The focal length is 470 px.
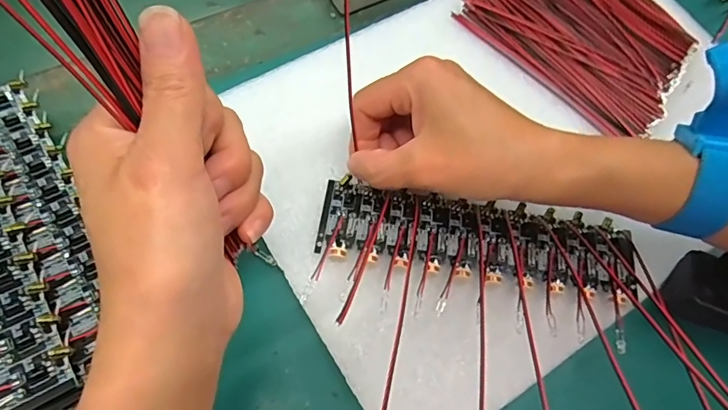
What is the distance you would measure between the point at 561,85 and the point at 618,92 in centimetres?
3.2

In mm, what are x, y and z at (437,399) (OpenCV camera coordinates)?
(34, 90, 221)

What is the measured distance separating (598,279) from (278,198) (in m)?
0.17

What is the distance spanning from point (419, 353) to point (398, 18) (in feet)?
0.67

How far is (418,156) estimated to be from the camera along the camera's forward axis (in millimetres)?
209

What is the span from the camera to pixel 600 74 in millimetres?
283

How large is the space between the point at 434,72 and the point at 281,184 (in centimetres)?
10.2

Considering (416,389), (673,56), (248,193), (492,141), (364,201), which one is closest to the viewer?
(248,193)

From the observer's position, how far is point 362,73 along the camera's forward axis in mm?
285

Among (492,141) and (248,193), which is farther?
(492,141)

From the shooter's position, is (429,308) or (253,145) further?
(253,145)

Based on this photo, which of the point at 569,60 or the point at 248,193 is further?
the point at 569,60

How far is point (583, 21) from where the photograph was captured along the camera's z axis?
293 mm

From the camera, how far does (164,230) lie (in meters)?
0.13

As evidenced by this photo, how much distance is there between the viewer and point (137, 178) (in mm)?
133

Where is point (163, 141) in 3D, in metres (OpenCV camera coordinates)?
(-0.057, -0.018, 0.136)

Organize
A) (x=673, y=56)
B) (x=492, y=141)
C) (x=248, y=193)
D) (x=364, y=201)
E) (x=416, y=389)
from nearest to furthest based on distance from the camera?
(x=248, y=193) < (x=492, y=141) < (x=416, y=389) < (x=364, y=201) < (x=673, y=56)

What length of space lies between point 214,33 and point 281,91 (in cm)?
6.9

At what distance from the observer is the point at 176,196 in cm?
13.4

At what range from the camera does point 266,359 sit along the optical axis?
233mm

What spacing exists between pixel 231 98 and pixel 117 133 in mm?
132

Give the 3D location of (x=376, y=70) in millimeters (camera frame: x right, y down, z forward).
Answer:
(8, -81, 287)

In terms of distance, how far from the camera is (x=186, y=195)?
13.6cm
